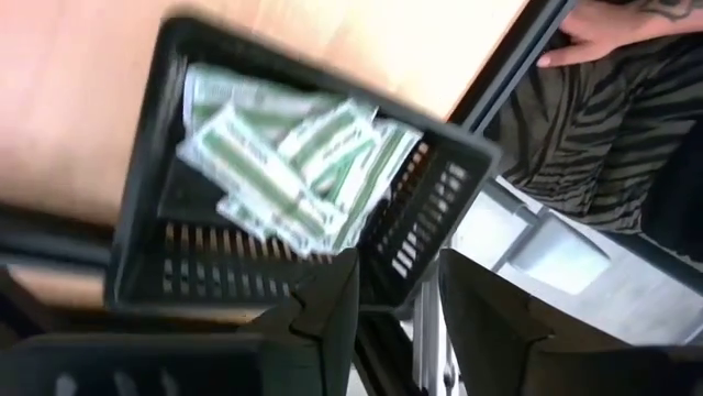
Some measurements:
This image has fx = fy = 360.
Laterally, the black tray seen at (x=144, y=238) lies away from the gripper tips by 11.1 cm left.
The approach-axis offset between the TCP and the black tray seen at (x=144, y=238) is 5.6 cm.
